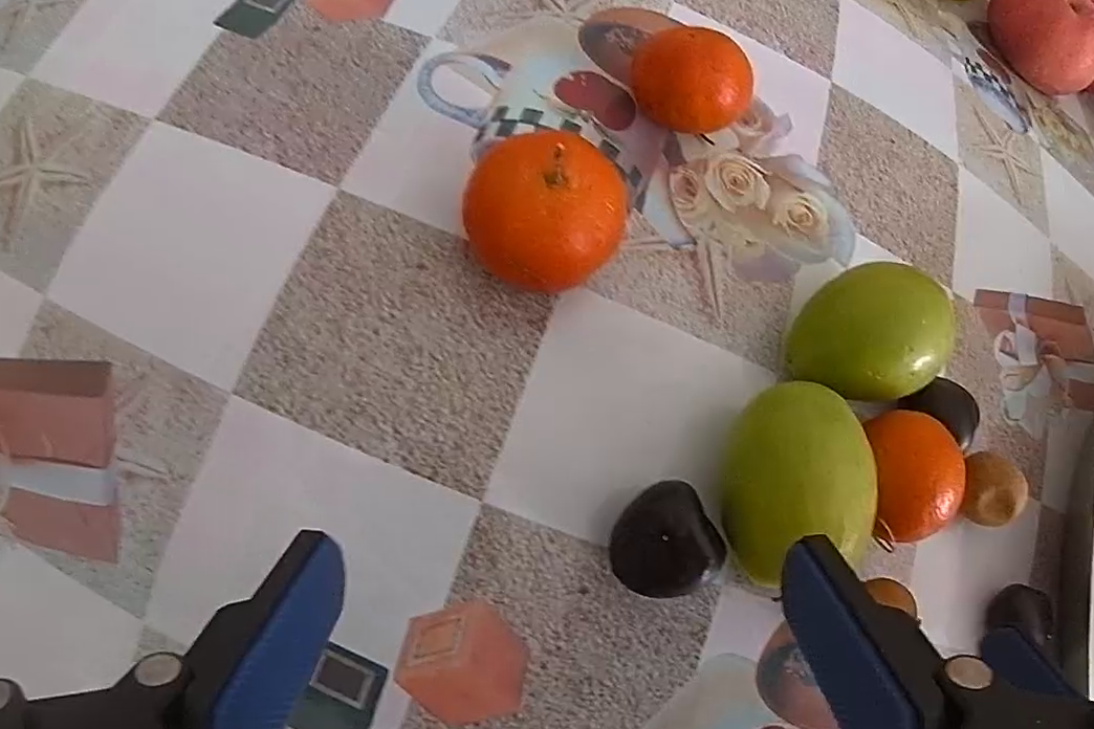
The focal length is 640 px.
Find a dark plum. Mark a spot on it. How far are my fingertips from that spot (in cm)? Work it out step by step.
Where the fingertips would meet: pixel (556, 528), depth ~ 13.1 cm
Dark plum: pixel (668, 549), depth ~ 13.8 cm
Forward = object depth - fingertip depth = 13.8 - 13.1 = 0.7 cm
Right of the fingertips ~ 2.5 cm
Down from the fingertips ~ 0.7 cm
Straight-line distance = sqrt(forward**2 + right**2 + down**2) = sqrt(0.7**2 + 2.5**2 + 0.7**2) = 2.7 cm
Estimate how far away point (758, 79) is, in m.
0.208
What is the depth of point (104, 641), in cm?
11.8
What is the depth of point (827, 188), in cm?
20.3
